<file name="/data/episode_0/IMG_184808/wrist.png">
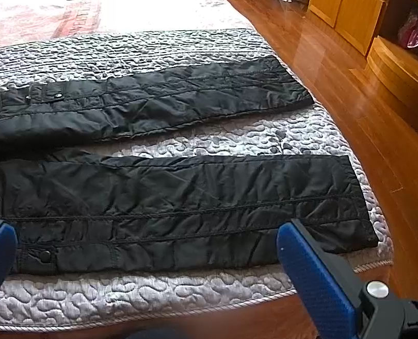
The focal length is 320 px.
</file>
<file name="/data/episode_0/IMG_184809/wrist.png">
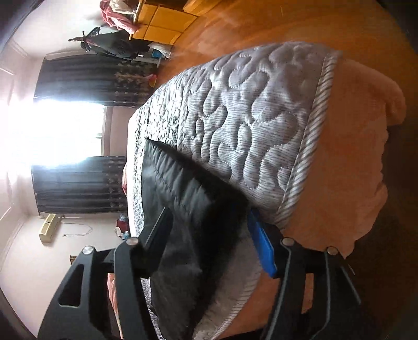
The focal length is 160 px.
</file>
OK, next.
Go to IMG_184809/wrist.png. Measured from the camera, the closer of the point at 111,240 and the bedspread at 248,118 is the bedspread at 248,118.
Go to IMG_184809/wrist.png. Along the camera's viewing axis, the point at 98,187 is 108.1 in out.
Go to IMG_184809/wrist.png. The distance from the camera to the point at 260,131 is 3.9 in.
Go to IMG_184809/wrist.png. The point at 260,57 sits 3.8 in from the camera.
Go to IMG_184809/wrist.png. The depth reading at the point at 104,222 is 109.1 in.
